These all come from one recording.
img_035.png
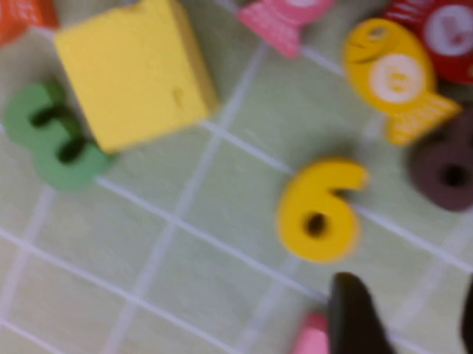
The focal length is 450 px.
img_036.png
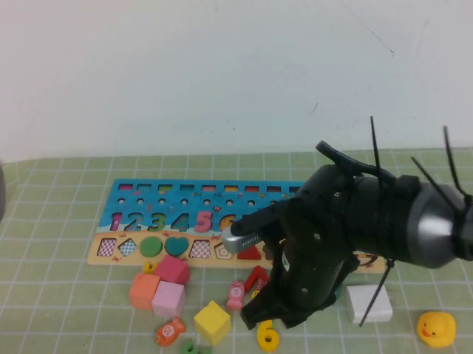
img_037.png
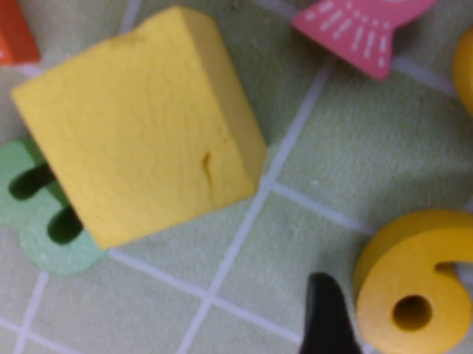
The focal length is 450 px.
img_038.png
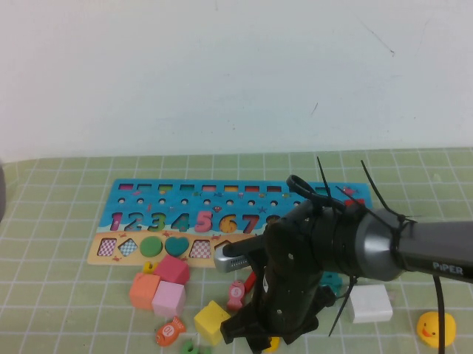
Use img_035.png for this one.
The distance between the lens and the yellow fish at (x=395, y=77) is 0.149 meters.
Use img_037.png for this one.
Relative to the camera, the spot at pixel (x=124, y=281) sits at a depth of 0.141 meters.
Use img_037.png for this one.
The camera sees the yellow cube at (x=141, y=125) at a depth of 0.086 meters.
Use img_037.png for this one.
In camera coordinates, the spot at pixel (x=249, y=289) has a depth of 0.137 meters.
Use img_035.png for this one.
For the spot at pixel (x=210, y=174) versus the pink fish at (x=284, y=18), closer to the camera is the pink fish at (x=284, y=18).
